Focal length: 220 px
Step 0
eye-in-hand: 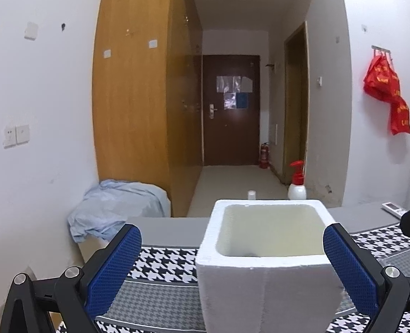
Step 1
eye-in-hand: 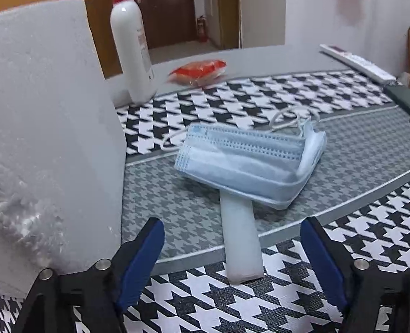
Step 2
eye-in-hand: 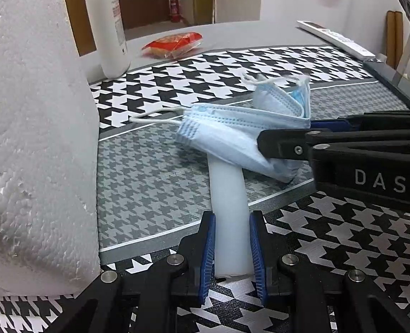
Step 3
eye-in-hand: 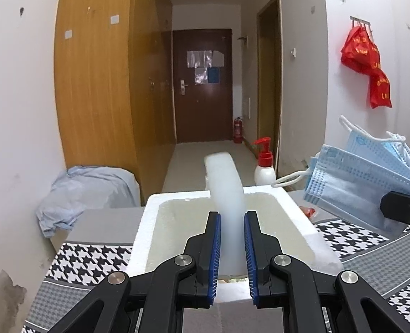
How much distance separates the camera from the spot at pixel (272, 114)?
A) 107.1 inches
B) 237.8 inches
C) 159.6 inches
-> A)
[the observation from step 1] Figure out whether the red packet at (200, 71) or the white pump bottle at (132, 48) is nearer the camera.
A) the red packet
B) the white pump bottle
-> B)
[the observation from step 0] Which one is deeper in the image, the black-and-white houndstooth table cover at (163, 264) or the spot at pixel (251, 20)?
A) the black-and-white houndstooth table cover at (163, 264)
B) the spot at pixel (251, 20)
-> B)
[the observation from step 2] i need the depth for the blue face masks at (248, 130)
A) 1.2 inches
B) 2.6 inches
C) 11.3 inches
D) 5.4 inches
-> D)
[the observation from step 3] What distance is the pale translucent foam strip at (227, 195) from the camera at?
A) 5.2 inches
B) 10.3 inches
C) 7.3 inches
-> A)
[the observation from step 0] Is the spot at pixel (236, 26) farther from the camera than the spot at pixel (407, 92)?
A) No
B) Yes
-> B)
